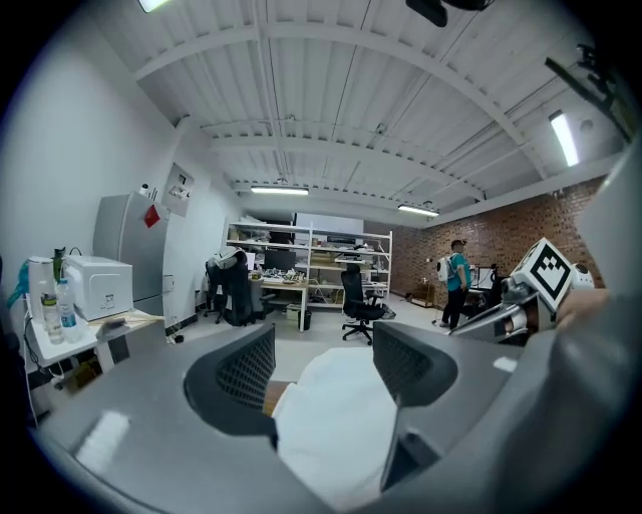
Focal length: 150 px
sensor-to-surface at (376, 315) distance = 5.6 feet
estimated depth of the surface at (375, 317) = 5.6 feet
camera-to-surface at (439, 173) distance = 8.1 feet
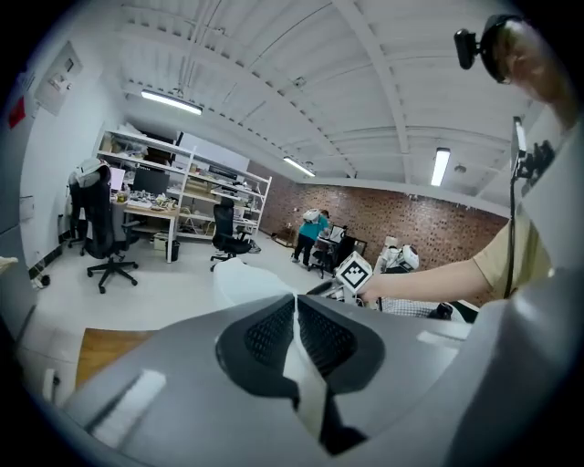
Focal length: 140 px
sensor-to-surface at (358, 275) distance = 1.0 feet
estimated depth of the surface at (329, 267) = 8.7 feet
